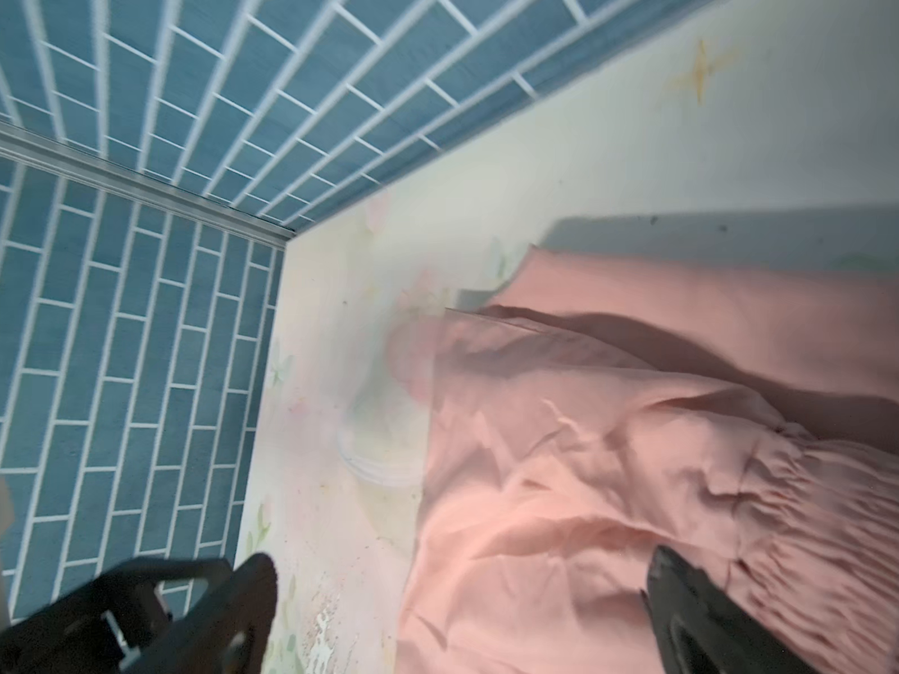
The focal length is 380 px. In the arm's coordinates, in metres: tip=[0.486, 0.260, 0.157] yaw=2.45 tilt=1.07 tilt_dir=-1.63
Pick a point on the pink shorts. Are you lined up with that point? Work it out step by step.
Pink shorts: at (607, 467)
Where the gripper would land if lowered straight down: (625, 530)
Error right in the picture ≈ -0.003 m
Error up in the picture ≈ 0.024 m
Picture right, in the arm's axes = (cos(yaw), sin(yaw)) = (cos(2.45), sin(2.45)) = (-0.770, 0.638)
Picture up, in the arm's axes = (-sin(yaw), cos(yaw)) = (-0.638, -0.770)
Move = error right × picture right + error up × picture up = -0.003 × (-0.770, 0.638) + 0.024 × (-0.638, -0.770) = (-0.013, -0.020) m
Goal = tip + move = (0.486, 0.260) + (-0.013, -0.020) = (0.473, 0.240) m
Distance to move = √((-0.013)² + (-0.020)²) = 0.024 m
Lined up (within 0.02 m)? 0.024 ≥ 0.02, so no
